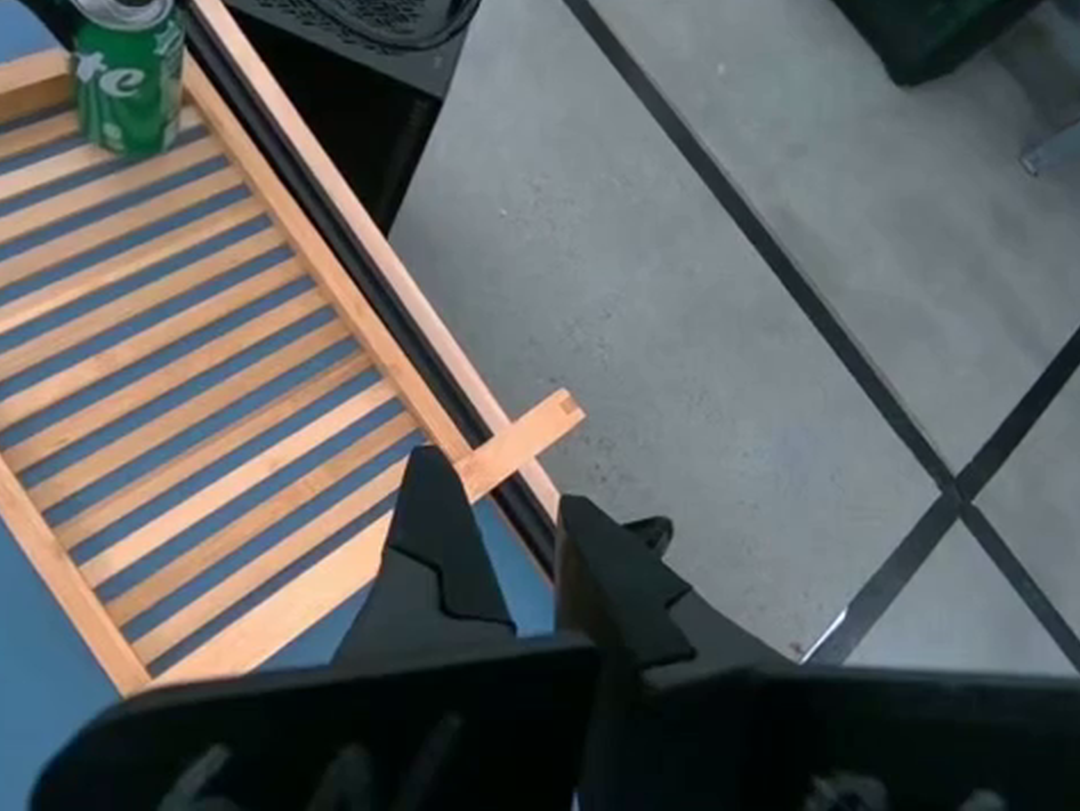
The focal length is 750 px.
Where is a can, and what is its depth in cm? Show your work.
Position in the image: (126, 58)
Endpoints: (74, 71), (179, 71)
Span in pixels = 179 - 74 = 105 px
Real span ≈ 5.6 cm
Distance = focal length · real span / span in pixels = 750 · 5.6 / 105 = 40.0 cm
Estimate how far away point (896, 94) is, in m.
2.181
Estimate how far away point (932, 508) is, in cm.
173.1
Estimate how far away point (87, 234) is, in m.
0.472
